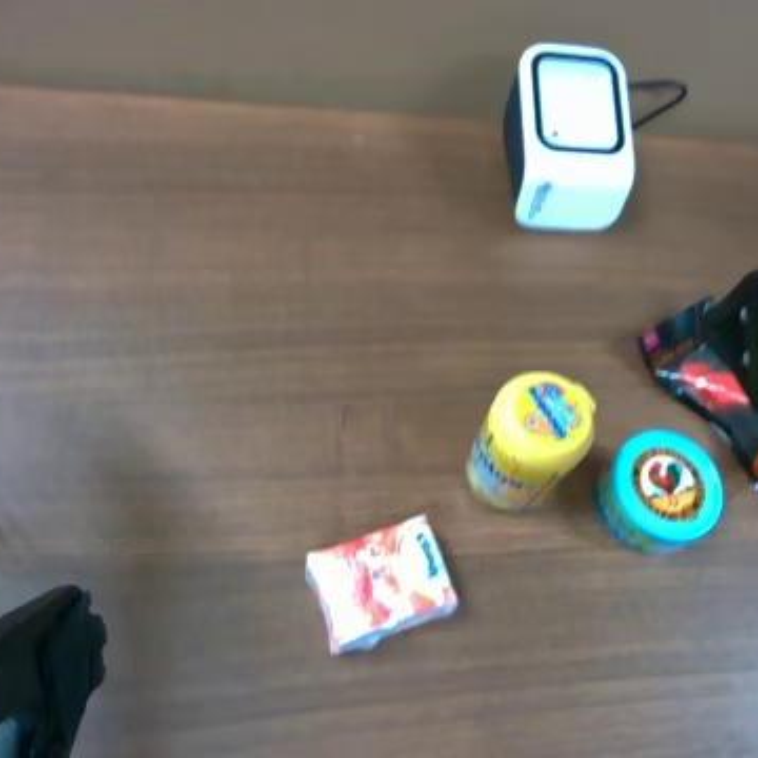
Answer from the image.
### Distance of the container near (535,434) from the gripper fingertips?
approx. 11 inches

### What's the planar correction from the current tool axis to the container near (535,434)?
right 2 inches; down 4 inches

